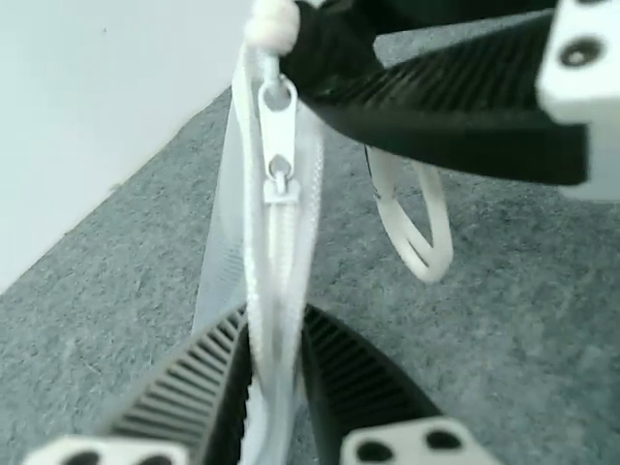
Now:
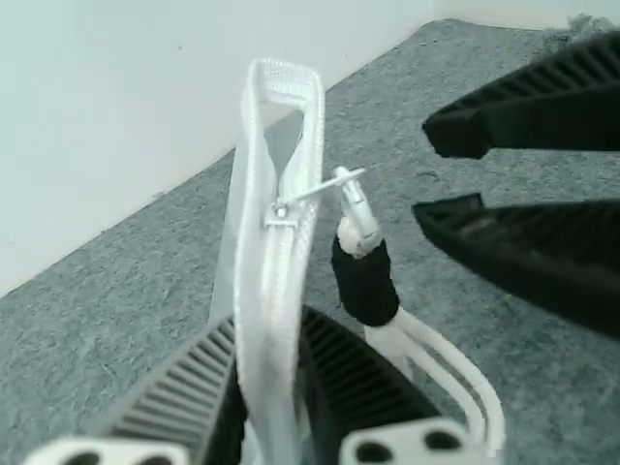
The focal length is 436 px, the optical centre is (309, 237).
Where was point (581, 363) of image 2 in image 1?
[538, 282]
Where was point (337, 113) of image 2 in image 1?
hidden
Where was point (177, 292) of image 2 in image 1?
[149, 281]
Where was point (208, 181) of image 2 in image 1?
[163, 165]
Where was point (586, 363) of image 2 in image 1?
[543, 281]
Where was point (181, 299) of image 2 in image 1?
[154, 288]
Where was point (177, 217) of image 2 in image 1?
[137, 207]
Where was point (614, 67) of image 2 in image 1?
moved
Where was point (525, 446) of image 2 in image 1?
[493, 368]
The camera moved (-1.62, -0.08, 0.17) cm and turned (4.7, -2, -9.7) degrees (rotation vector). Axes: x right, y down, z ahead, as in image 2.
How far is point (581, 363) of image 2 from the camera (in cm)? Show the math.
In image 1: (538, 282)
Lens distortion: small
Without the rotation = (538, 282) rotated by (-4.7, 2, 9.7) degrees = (547, 360)
Parallax in x = 547 − 581 = -34 px
Pixels from centre = 547 − 309 = 238 px
Depth = (focal length × move right − pixels from centre × move ahead) / parallax = (436 × (-1.62) − 238 × 0.17) / (-34) = (-706.32 − 40.46) / (-34) = -746.78 / (-34) = 22.0 cm
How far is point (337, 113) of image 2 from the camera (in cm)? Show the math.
In image 1: hidden, so can't triangulate
Estimated depth ≈ 43.7 cm
